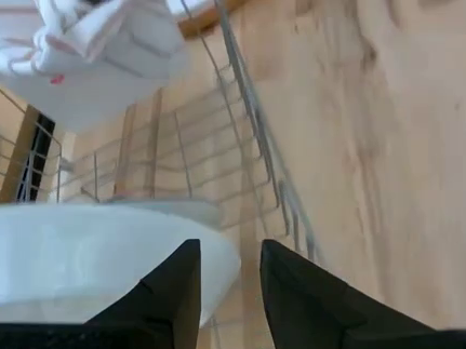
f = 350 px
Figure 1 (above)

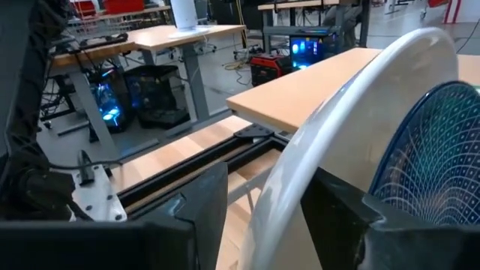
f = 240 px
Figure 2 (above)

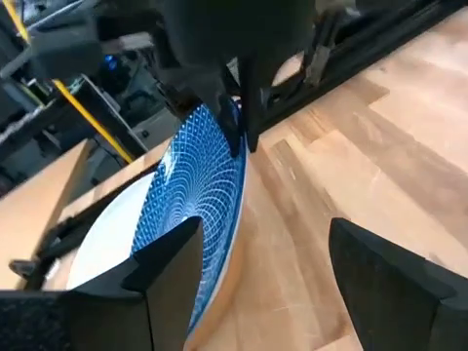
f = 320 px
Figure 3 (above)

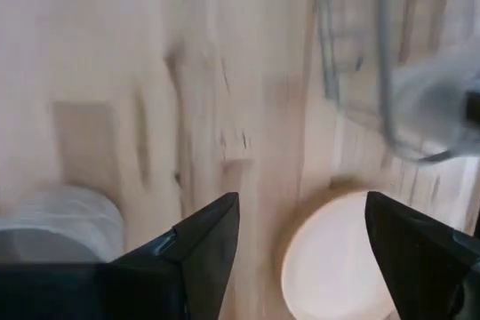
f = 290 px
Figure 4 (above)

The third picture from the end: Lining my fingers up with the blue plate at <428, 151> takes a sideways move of 9.2 centimeters to the right.
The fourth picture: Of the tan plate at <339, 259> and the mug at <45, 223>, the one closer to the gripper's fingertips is the mug.
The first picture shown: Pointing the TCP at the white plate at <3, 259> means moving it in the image down.
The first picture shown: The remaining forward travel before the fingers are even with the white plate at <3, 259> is 2.5 centimeters.
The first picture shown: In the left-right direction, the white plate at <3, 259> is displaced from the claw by 8.4 centimeters to the left.
